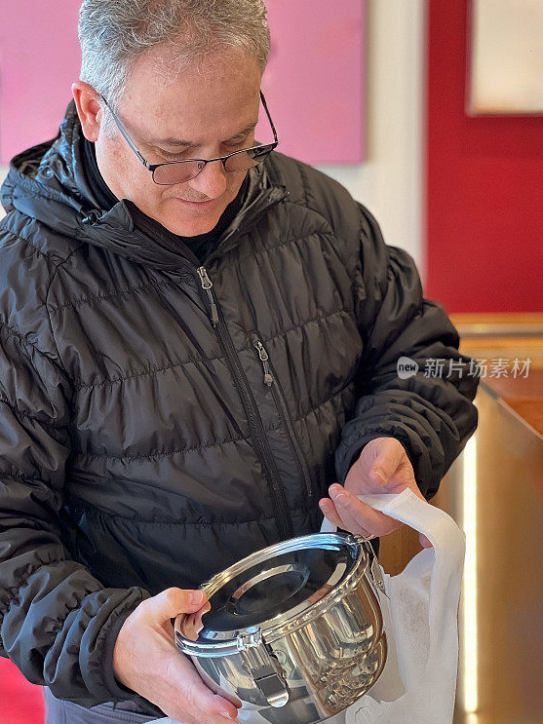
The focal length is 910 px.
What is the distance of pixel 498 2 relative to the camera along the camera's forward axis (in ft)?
7.29

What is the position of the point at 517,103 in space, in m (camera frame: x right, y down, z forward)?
(0.62, -0.65, 2.28)

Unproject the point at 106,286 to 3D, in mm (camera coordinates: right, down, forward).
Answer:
(-195, -89, 1076)

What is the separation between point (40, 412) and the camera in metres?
1.01

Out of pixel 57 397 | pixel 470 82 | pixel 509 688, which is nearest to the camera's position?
pixel 57 397

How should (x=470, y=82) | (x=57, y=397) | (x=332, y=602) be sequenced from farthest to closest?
(x=470, y=82) → (x=57, y=397) → (x=332, y=602)

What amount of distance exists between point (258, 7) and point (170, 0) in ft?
0.36

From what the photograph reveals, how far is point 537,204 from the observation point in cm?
235

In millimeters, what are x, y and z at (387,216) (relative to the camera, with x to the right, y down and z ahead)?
(318, -398, 2490)

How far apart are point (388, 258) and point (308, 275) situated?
0.49 feet

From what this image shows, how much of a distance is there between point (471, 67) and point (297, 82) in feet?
1.53

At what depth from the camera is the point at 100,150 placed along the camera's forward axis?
1034 mm

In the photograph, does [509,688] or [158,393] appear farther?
[509,688]

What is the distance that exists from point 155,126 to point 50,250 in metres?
0.21

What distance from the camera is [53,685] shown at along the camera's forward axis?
3.02 feet

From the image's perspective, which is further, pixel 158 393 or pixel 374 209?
pixel 374 209

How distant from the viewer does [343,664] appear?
848 mm

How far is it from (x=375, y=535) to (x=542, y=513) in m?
0.51

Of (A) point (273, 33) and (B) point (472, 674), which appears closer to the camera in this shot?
(B) point (472, 674)

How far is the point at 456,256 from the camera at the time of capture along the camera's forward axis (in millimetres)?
2377

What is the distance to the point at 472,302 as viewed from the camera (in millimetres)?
2392

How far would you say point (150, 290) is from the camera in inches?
42.9

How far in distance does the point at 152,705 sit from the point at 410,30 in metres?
1.91
